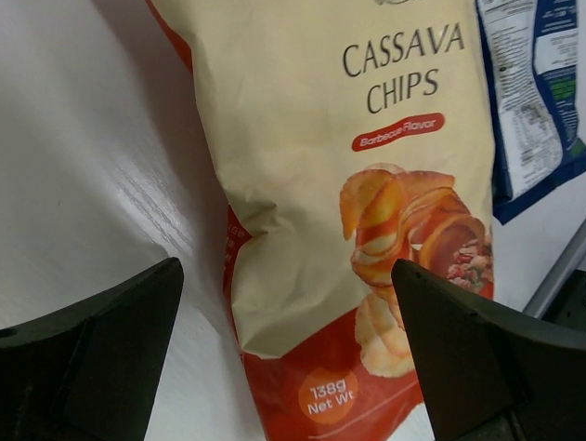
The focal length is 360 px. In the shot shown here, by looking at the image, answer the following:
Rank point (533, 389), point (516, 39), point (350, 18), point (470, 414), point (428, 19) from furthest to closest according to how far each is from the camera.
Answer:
point (516, 39) → point (428, 19) → point (350, 18) → point (470, 414) → point (533, 389)

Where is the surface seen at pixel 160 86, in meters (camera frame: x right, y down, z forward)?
(-0.055, -0.056, 0.151)

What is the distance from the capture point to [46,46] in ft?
0.430

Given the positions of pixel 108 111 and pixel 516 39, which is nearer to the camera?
pixel 108 111

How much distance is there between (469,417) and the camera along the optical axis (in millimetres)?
90

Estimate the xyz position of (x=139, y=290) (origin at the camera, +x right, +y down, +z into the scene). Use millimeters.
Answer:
(-47, 21, 110)

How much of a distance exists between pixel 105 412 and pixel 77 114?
0.349 ft

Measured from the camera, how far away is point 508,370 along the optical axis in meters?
0.074

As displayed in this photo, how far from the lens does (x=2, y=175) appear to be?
0.128 meters

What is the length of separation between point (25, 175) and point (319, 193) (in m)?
0.110

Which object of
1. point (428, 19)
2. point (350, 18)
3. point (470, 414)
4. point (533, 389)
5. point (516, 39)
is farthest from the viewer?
point (516, 39)

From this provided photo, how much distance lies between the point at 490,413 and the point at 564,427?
0.065 ft

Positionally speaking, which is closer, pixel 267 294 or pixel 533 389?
pixel 533 389

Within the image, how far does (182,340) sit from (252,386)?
1.50 inches

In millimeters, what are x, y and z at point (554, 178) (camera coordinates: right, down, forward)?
(197, -32, 269)

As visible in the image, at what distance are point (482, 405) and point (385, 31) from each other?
0.128m

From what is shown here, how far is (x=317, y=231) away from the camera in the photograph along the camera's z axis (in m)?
0.149

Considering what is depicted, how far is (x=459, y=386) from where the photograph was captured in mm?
95

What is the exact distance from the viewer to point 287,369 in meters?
0.149

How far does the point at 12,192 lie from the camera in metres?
0.130

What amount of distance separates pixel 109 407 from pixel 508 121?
25.6cm

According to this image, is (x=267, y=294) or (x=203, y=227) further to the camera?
(x=203, y=227)

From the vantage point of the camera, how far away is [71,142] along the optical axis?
13.7 centimetres
